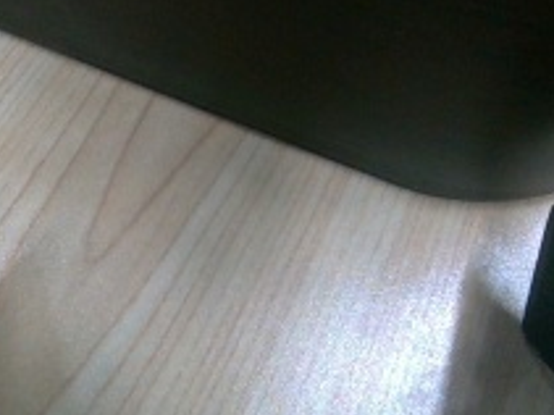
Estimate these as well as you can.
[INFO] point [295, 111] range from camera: 101 mm
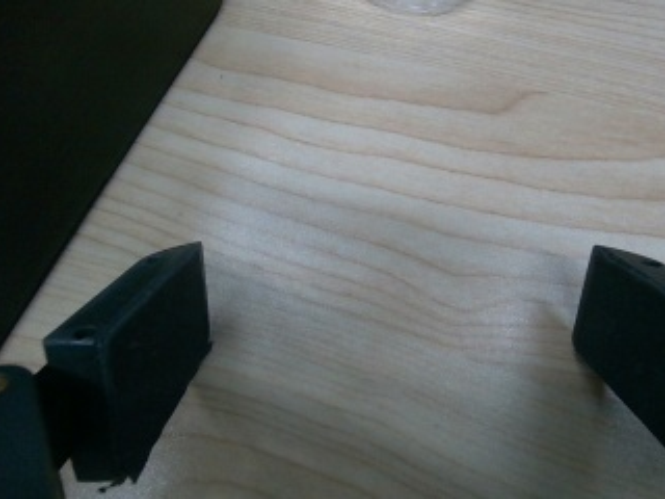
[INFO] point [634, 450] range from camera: 88 mm
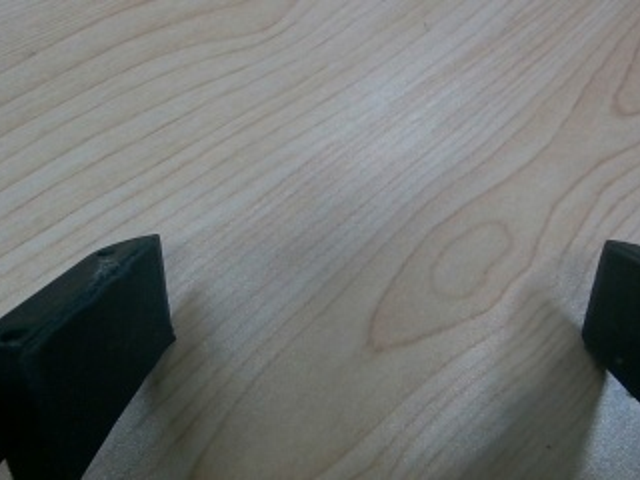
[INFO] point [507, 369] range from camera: 91 mm
